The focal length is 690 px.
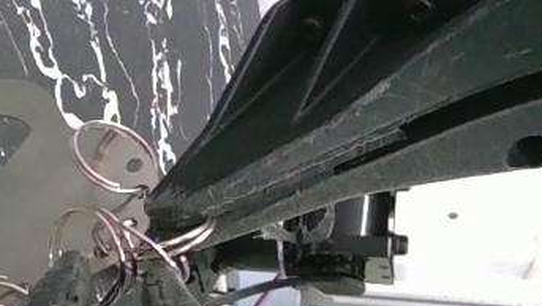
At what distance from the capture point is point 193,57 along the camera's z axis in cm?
54.3

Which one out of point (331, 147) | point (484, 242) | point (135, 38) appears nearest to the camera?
point (331, 147)

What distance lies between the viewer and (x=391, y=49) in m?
0.17

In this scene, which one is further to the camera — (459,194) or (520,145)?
(459,194)

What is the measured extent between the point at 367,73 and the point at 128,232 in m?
0.07

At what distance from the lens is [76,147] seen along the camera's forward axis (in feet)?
0.56

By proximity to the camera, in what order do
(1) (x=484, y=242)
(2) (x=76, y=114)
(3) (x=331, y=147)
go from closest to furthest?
(3) (x=331, y=147) < (2) (x=76, y=114) < (1) (x=484, y=242)

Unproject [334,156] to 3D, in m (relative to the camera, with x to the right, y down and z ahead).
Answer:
(0.013, 0.001, 0.152)

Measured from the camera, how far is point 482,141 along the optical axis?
0.16 m

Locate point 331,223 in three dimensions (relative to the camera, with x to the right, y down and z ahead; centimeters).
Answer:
(4.0, 5.0, 50.5)

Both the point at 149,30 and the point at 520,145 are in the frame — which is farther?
the point at 149,30

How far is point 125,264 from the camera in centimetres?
15.3

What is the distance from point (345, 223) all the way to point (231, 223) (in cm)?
35.6

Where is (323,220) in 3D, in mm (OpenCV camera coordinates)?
(35, 48, 507)

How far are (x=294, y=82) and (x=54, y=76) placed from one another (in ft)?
0.70

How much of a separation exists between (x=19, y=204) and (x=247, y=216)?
0.06 metres

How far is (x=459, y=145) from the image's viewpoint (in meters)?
0.16

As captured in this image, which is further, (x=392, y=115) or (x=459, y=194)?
(x=459, y=194)

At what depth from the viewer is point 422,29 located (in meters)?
0.18

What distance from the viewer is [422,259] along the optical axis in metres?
0.49

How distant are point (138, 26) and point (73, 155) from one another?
0.29 metres

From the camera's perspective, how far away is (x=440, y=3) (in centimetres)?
17.3
